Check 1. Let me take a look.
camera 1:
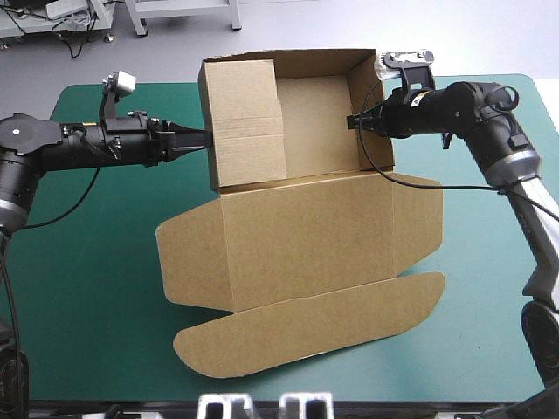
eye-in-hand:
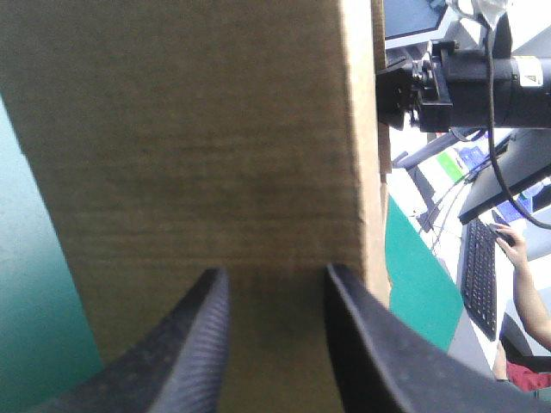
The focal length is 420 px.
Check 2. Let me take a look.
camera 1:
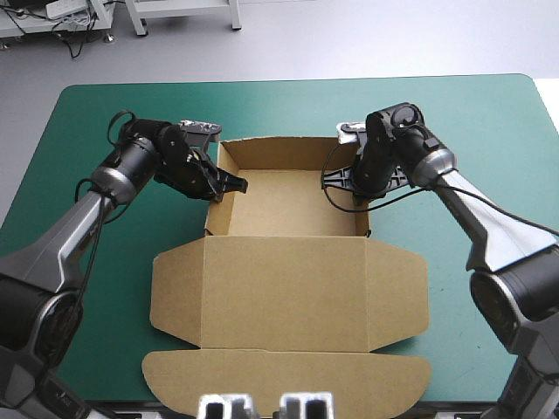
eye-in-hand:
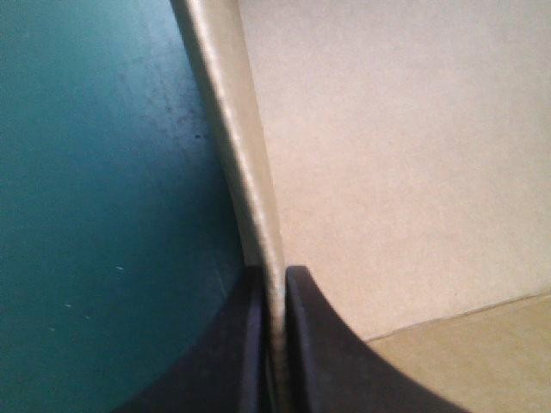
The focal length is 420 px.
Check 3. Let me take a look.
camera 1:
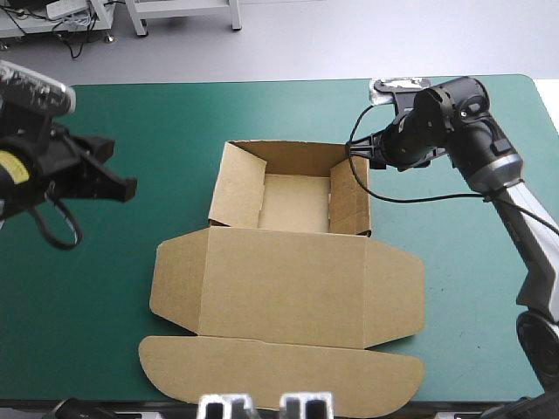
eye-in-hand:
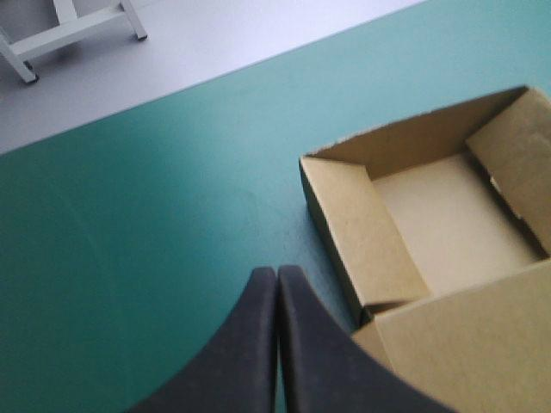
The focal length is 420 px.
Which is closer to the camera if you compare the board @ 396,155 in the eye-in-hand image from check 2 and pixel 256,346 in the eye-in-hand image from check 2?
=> pixel 256,346 in the eye-in-hand image from check 2
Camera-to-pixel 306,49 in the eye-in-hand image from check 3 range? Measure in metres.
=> approximately 0.732 metres
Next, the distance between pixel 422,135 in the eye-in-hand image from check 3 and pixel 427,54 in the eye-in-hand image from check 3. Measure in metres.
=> approximately 0.236 metres
